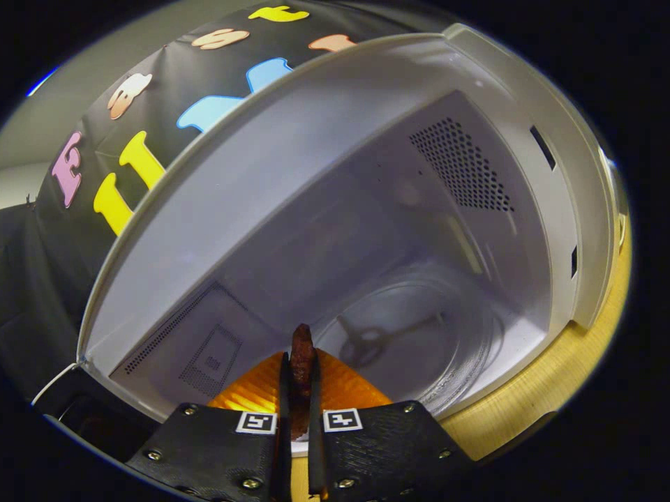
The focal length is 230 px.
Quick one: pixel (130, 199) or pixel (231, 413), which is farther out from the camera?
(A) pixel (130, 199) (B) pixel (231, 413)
A
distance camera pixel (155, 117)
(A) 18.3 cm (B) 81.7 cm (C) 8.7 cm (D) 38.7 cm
D
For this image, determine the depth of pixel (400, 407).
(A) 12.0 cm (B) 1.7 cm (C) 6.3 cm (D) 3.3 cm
C
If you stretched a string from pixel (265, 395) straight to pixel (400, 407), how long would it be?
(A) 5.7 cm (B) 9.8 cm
A
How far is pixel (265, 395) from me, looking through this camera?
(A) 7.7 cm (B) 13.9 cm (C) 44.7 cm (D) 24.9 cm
A
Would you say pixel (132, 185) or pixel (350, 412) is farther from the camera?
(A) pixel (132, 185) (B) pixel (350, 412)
A
